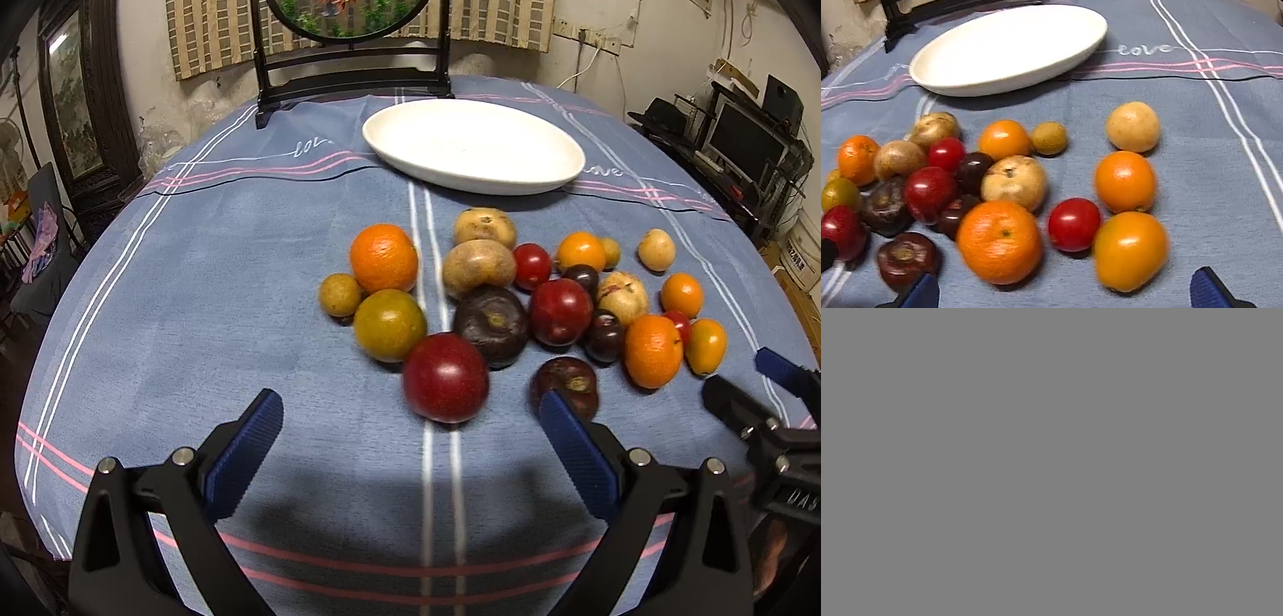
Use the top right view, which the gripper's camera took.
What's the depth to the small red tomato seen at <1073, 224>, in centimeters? around 15.8cm
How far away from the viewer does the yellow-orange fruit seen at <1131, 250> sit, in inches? around 5.3in
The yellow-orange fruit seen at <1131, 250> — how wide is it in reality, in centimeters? around 4.0cm
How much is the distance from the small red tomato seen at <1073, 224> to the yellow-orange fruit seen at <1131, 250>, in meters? around 0.036m
